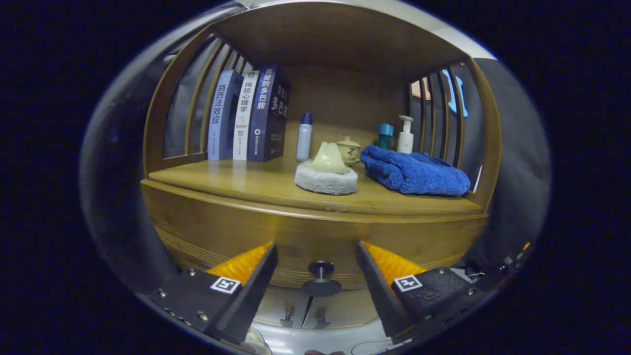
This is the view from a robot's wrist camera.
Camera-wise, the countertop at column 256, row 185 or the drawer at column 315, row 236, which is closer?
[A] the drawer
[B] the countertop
A
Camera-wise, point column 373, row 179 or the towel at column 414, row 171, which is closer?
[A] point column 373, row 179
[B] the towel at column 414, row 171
B
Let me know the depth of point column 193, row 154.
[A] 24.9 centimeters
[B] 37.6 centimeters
A
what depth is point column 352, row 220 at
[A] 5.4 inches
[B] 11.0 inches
A
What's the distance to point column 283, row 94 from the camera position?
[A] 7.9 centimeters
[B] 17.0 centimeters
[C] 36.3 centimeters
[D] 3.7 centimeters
C
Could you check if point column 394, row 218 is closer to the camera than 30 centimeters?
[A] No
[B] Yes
B
